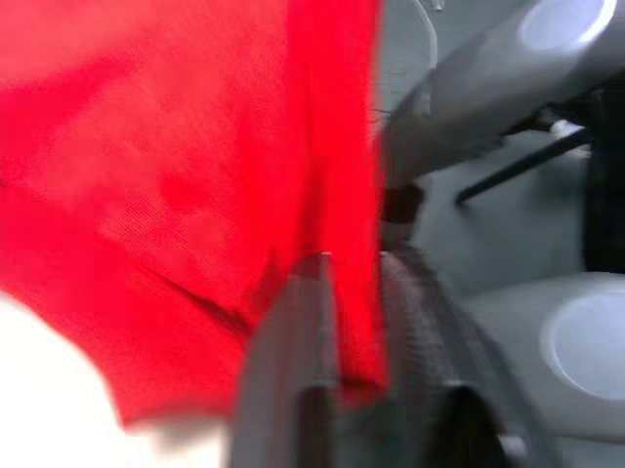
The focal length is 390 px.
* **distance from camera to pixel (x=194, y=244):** 9.6cm
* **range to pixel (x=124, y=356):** 9.2cm
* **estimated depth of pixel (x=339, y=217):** 8.4cm
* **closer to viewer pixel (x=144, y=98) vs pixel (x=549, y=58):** Pixel (x=144, y=98)
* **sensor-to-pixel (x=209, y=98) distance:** 9.5cm
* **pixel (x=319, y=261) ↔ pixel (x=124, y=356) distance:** 5.3cm
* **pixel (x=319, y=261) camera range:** 8.1cm
